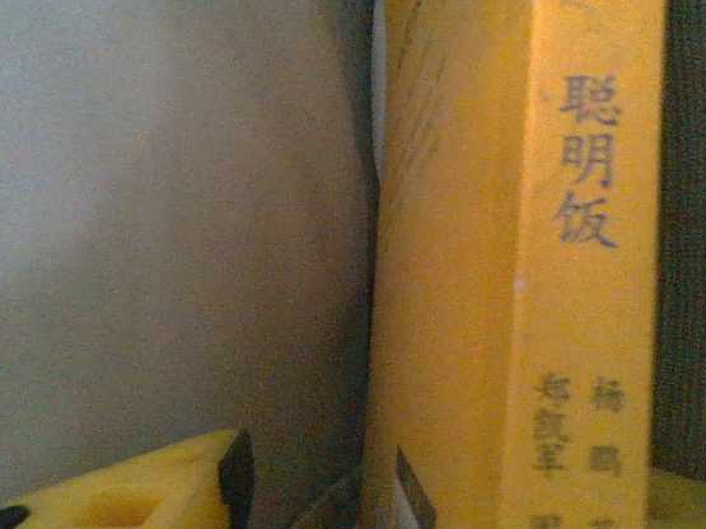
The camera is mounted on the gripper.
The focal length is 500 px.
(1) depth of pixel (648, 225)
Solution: 41 mm
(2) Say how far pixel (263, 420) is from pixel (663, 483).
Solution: 81 mm
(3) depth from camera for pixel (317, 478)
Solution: 130 mm
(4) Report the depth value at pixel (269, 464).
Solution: 118 mm
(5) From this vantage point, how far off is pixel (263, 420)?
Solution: 117 mm
